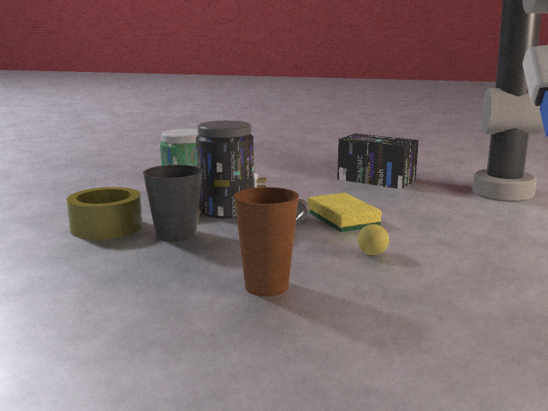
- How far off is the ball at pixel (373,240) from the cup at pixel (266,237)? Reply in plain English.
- The estimated distance from the ball at pixel (373,240) to the cup at pixel (266,237) is 0.18 m.
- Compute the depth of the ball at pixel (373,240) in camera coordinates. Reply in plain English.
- The z-distance from the camera to the ball at pixel (373,240) is 0.72 m.
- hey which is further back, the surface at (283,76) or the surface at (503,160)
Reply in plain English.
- Of the pair the surface at (283,76) and the surface at (503,160), the one farther out is the surface at (283,76).
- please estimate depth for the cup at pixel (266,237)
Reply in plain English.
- The camera is separated from the cup at pixel (266,237) by 0.60 m.
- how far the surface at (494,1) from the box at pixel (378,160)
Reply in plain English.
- The segment joining the surface at (494,1) and the box at pixel (378,160) has a length of 2.47 m.
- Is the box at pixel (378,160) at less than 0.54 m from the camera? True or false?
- false
